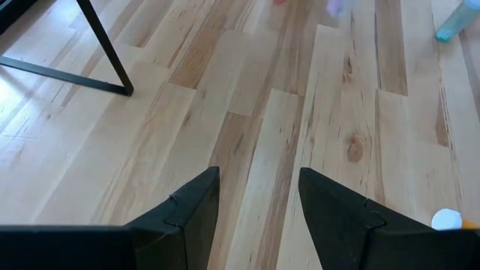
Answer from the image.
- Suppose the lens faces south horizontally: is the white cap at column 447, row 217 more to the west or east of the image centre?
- west
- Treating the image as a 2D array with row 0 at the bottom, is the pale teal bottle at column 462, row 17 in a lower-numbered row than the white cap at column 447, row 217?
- no
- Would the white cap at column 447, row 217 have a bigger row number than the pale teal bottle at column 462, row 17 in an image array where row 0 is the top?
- yes
